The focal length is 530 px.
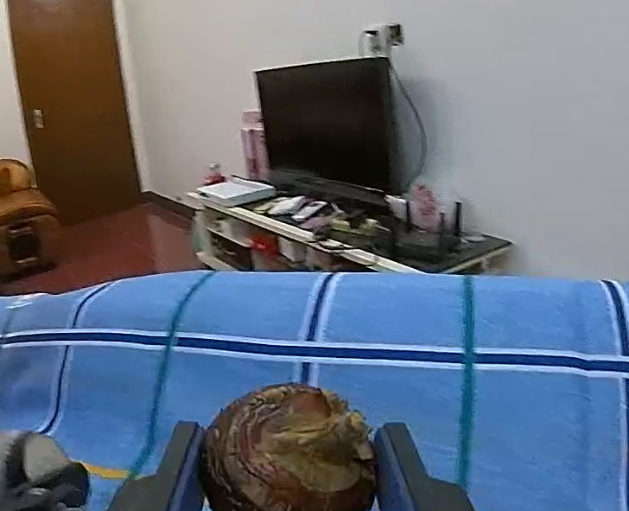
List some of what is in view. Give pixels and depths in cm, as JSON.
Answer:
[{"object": "brown round corm", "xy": [291, 498], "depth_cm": 9.7}]

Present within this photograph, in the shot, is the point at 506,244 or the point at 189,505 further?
the point at 506,244

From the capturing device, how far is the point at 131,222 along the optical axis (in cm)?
404.2

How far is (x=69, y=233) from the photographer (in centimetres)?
391.1

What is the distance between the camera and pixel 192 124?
10.868ft

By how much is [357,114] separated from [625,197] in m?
0.906

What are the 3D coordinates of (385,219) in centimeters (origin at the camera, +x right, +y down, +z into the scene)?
(22.0, -11.3, 162.7)

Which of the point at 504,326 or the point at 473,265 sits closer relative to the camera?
the point at 504,326

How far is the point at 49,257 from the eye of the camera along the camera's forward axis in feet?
10.127

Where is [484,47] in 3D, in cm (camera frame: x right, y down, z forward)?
(48.8, -60.2, 138.9)

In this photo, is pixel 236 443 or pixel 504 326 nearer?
pixel 236 443

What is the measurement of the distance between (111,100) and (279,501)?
4.594 m

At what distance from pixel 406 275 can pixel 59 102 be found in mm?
4395

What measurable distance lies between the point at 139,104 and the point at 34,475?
4.414 m

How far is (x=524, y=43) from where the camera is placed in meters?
1.276

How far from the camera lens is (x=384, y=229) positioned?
5.159 ft

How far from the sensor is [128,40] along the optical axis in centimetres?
402.4

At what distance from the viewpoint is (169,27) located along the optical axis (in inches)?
127.04
